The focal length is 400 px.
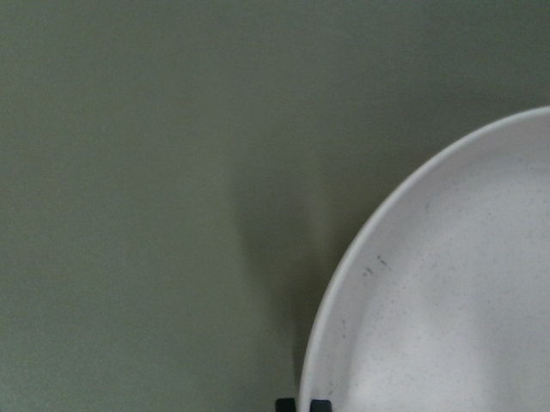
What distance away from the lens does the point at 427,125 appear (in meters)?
0.166

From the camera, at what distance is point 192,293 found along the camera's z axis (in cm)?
15.7

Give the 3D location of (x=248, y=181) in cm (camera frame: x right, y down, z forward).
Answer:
(-1.0, -1.1, 15.6)

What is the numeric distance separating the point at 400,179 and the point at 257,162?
0.060 m

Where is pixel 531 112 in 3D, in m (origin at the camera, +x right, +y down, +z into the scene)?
(0.096, -0.036, 0.150)

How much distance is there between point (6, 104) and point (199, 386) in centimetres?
12.8

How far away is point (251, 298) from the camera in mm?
161

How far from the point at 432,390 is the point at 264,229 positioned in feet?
0.308

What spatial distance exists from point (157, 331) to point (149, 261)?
28 millimetres

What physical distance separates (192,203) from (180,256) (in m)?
0.021

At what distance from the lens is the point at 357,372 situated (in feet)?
0.505

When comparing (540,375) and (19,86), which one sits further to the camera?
(540,375)

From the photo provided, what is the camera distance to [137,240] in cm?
15.2

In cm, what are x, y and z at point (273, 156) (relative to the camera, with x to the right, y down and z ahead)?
(-0.1, -2.0, 15.7)

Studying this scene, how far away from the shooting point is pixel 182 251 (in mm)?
155

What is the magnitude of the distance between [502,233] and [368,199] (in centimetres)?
5.9

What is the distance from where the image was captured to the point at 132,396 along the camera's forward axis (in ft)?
0.514

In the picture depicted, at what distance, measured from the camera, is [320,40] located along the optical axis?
0.156m

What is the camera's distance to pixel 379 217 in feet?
0.490

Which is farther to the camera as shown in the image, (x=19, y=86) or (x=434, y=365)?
(x=434, y=365)
